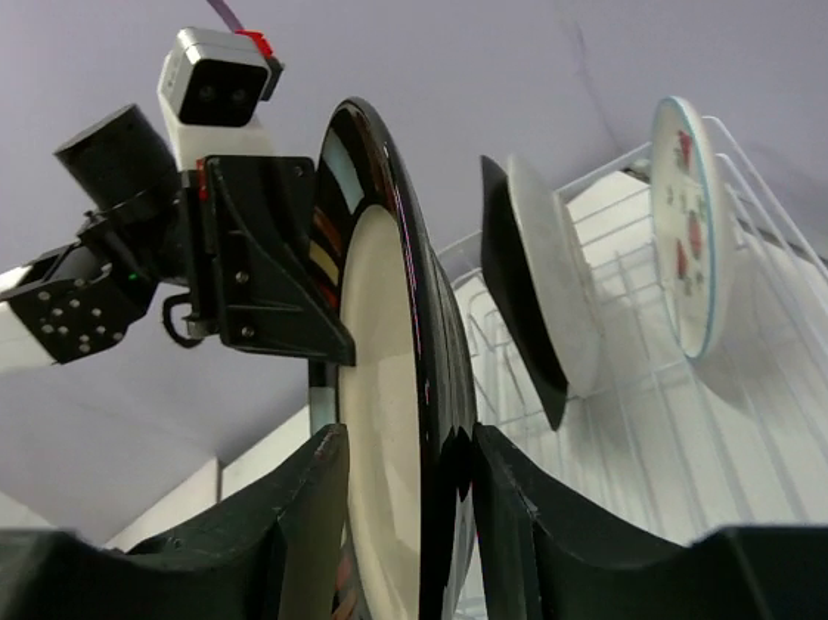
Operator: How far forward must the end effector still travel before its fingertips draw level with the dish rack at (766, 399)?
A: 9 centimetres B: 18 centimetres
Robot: B
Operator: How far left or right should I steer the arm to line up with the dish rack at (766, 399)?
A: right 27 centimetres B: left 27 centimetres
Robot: A
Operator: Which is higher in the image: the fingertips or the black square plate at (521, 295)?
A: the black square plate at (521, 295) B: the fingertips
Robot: A
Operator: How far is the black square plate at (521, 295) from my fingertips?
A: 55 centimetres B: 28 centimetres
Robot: B
